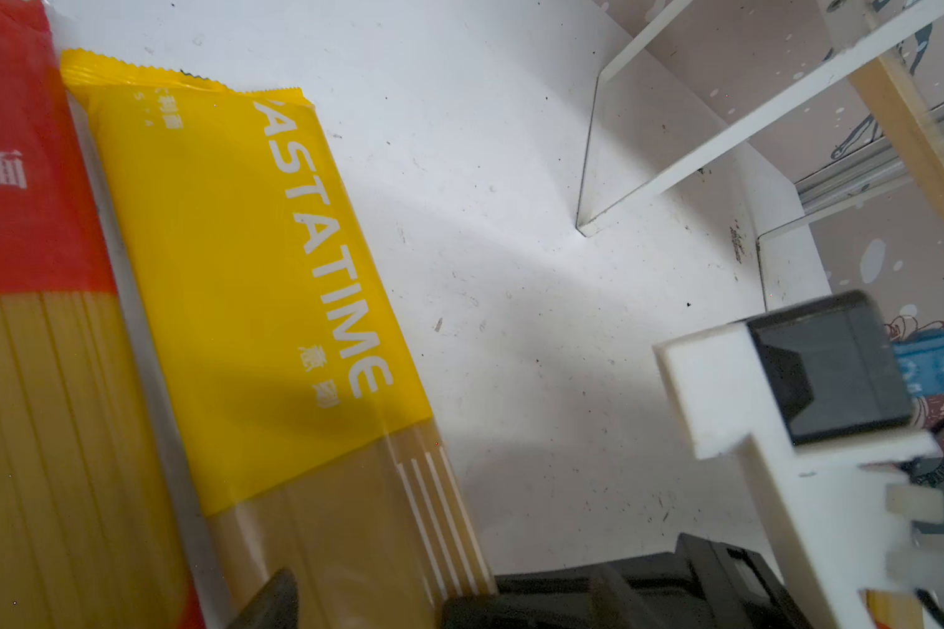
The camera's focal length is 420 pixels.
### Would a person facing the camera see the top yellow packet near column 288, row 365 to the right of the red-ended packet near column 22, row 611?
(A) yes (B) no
(B)

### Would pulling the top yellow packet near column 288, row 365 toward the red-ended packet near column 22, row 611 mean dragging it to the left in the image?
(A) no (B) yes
(B)

